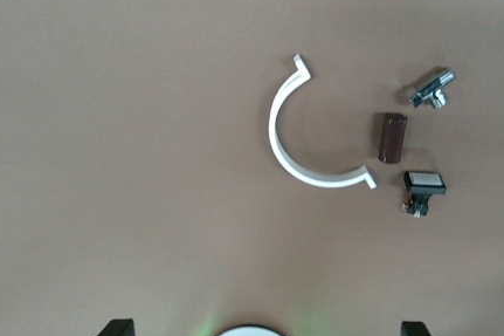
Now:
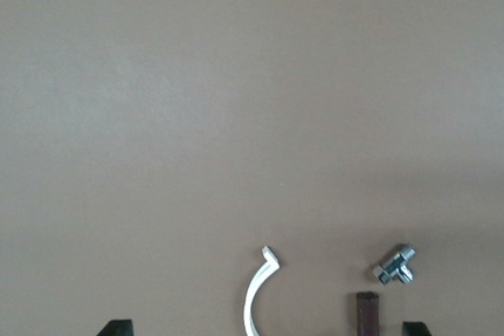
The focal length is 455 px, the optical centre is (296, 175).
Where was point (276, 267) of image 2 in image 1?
[306, 77]
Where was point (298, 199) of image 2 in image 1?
[339, 5]
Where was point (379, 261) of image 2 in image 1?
[414, 83]
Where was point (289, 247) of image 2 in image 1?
[322, 58]
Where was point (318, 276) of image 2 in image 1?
[348, 92]
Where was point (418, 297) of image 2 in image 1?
[445, 124]
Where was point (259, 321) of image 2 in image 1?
[282, 130]
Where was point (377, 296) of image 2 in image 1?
[405, 118]
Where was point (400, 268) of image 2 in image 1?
[434, 92]
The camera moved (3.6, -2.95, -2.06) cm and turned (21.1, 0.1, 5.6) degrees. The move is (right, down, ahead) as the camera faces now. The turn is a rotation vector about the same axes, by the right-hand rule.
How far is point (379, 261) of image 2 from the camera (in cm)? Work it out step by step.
In image 1: (414, 83)
Lens distortion: small
With the camera's turn undone = (414, 83) rotated by (-21.1, -0.1, -5.6) degrees = (411, 241)
Disparity in x = 411 − 379 = 32 px
Pixels from centre = 411 − 296 = 115 px
Depth = (focal length × move right − pixels from centre × move ahead) / disparity = (455 × 3.6 − 115 × (-2.06)) / 32 = (1638 − (-236.9)) / 32 = 1874.9 / 32 = 58.6 cm
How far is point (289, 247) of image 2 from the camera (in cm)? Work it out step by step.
In image 1: (322, 58)
Lens distortion: small
With the camera's turn undone = (322, 58) rotated by (-21.1, -0.1, -5.6) degrees = (317, 226)
Disparity in x = 317 − 289 = 28 px
Pixels from centre = 317 − 296 = 21 px
Depth = (focal length × move right − pixels from centre × move ahead) / disparity = (455 × 3.6 − 21 × (-2.06)) / 28 = (1638 − (-43.26)) / 28 = 1681.26 / 28 = 60.0 cm
